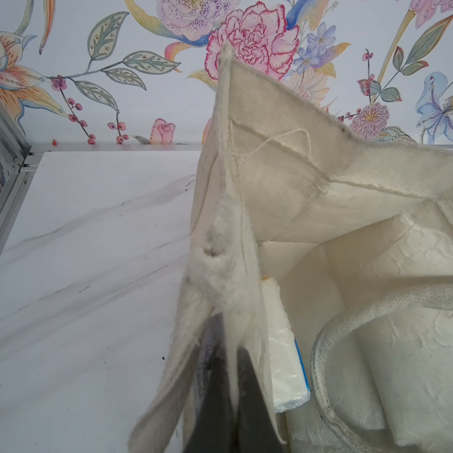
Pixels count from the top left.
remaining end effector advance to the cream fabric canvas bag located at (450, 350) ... 2.1in
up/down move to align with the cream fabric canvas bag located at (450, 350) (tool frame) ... 2.4in down
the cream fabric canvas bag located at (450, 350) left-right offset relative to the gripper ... 5.7in right
